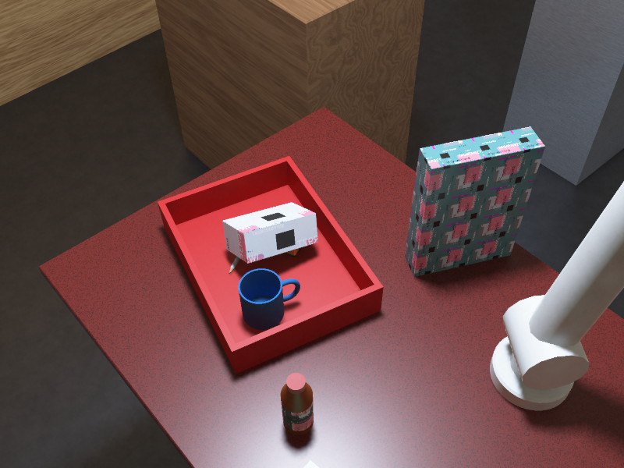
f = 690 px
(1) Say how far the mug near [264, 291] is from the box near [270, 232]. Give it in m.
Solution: 0.12 meters.
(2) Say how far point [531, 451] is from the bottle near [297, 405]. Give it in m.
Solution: 0.40 meters.
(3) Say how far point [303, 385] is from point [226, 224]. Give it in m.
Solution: 0.41 meters.
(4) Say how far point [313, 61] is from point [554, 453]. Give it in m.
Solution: 1.22 meters.
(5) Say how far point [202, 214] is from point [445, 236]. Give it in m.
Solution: 0.52 meters.
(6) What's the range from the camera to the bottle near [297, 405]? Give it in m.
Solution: 1.08 meters.
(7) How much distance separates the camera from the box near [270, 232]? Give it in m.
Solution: 1.31 meters.
